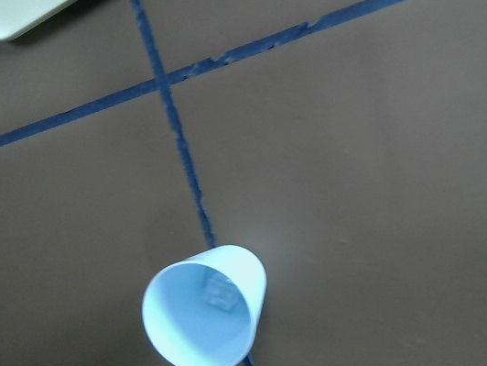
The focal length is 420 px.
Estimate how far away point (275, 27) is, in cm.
32.2
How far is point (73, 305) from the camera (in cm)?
39.4
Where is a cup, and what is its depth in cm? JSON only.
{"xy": [202, 302], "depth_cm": 33.8}
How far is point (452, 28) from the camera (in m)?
0.296
